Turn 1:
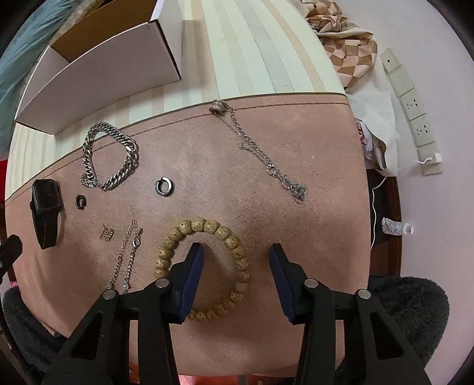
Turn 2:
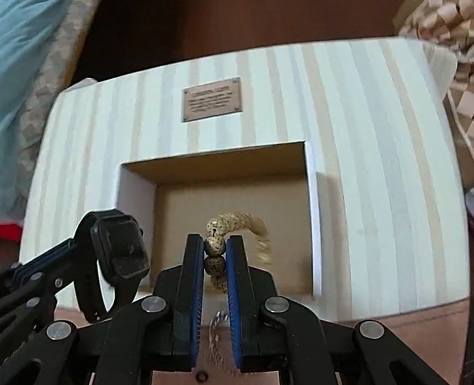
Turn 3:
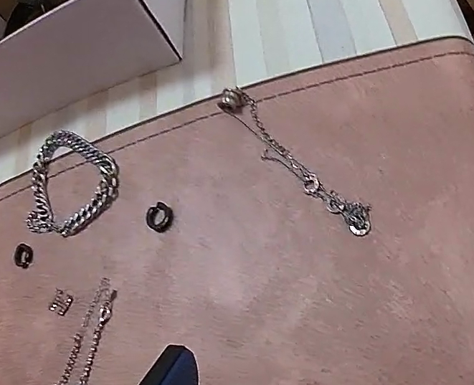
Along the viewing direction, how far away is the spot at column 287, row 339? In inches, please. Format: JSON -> {"value_in": 6.8}
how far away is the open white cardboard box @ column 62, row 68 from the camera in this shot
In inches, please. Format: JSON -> {"value_in": 9.4}
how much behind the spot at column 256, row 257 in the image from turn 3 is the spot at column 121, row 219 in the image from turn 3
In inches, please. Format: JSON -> {"value_in": 1.3}
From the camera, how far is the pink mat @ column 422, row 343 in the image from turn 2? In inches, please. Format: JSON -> {"value_in": 8.8}
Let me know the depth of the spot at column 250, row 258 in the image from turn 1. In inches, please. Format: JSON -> {"value_in": 4.9}
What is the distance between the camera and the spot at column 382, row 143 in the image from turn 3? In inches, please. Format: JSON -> {"value_in": 7.4}
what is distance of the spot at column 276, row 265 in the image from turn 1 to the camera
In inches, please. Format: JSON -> {"value_in": 4.0}
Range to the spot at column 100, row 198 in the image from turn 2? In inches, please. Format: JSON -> {"value_in": 14.2}
